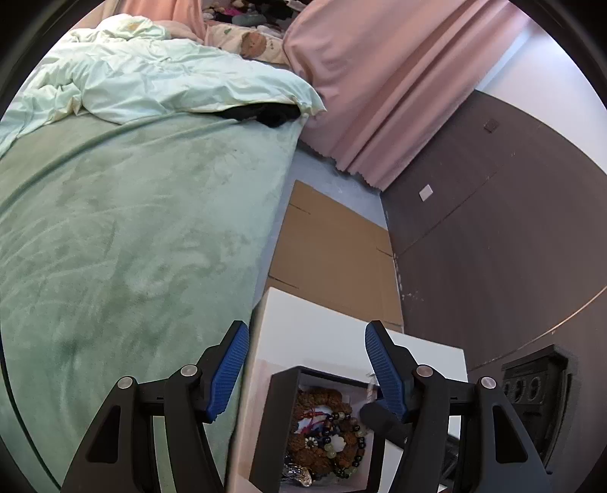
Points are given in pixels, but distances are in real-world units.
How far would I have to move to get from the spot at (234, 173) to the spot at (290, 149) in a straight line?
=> around 221 millimetres
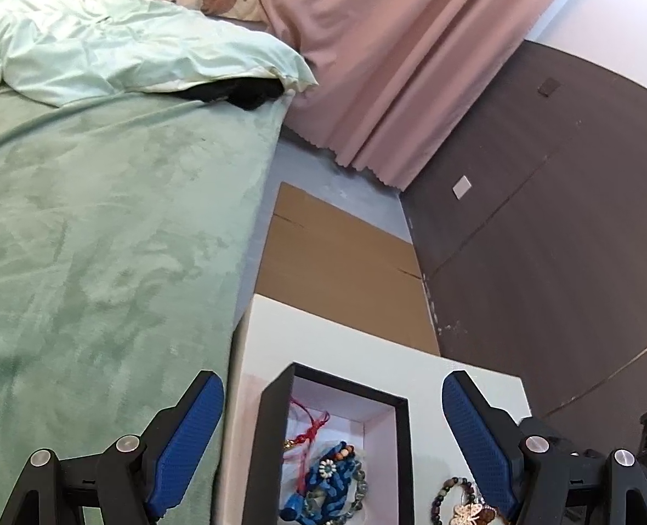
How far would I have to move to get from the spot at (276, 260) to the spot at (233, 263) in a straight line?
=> around 696 millimetres
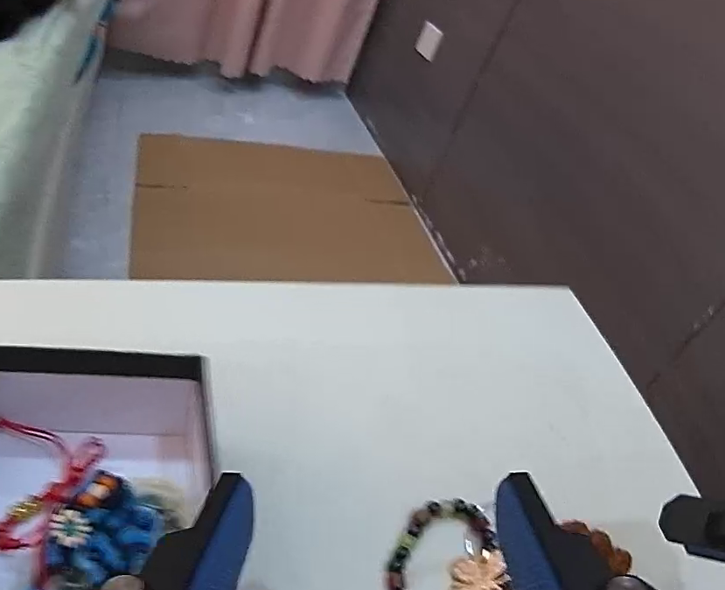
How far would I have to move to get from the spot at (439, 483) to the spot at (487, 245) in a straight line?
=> around 873 millimetres
